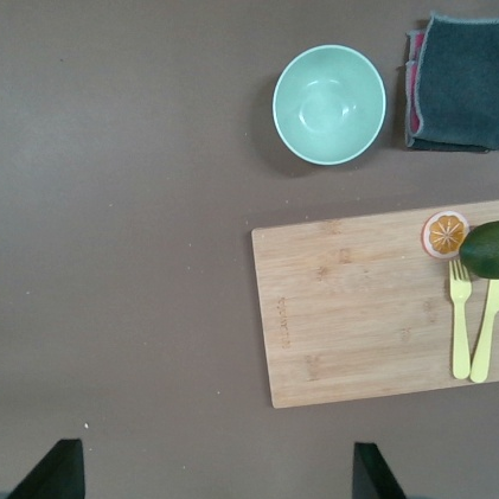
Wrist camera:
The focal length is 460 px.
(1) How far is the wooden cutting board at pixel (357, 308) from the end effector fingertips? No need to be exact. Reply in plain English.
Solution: 44 centimeters away.
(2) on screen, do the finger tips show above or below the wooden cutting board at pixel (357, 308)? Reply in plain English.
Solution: In the image, the finger tips are below the wooden cutting board at pixel (357, 308).
